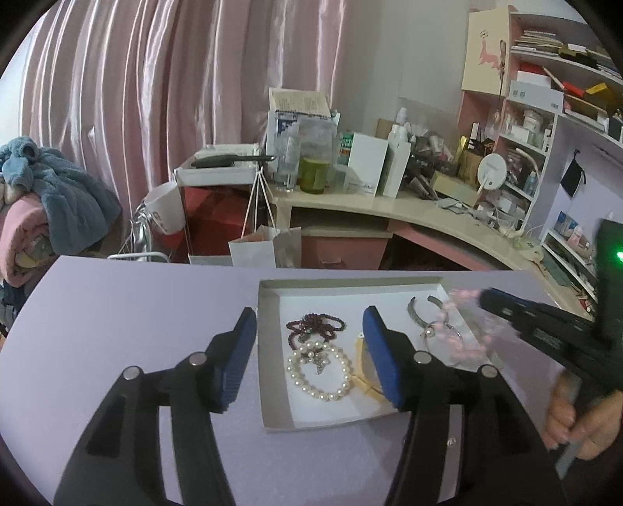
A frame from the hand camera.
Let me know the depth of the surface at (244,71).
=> ~67.5 cm
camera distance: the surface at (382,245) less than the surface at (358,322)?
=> no
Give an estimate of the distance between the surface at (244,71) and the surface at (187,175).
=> ~53.1 cm
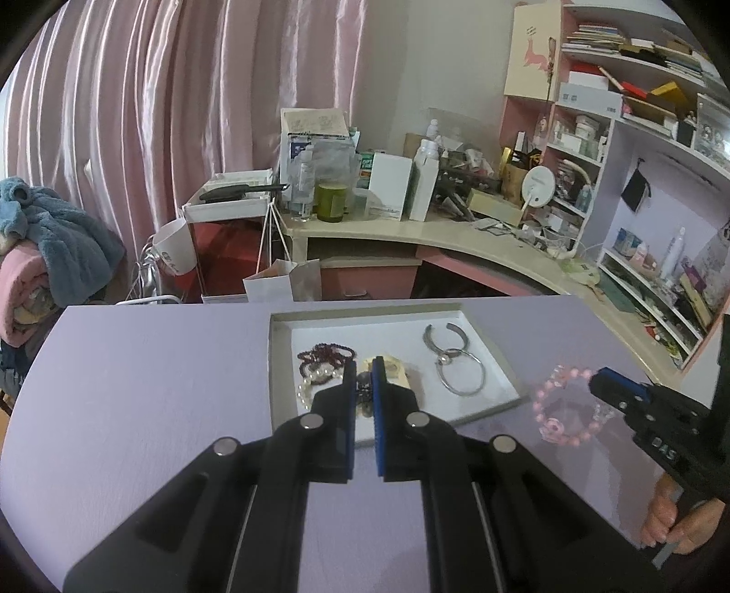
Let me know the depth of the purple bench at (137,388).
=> ~24.7 cm
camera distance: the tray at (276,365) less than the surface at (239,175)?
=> yes
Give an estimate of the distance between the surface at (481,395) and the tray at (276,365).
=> ~25.4 cm
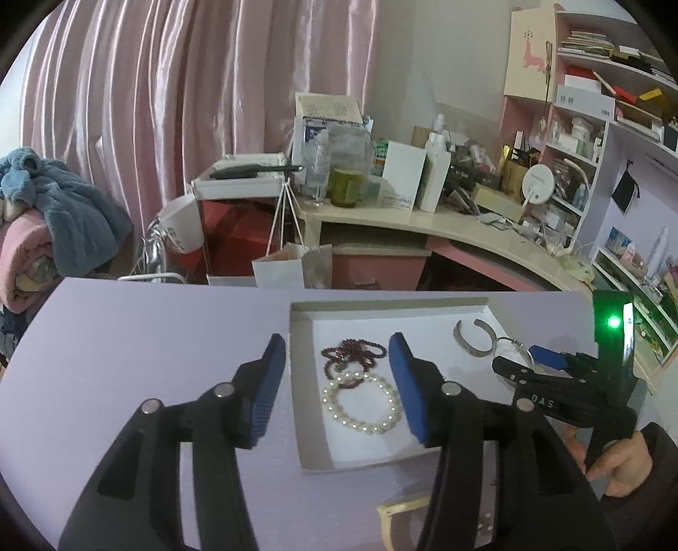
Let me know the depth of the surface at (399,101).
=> ~81.3 cm
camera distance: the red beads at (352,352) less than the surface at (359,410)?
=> no
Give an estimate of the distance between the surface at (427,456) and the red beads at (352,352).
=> ~13.4 cm
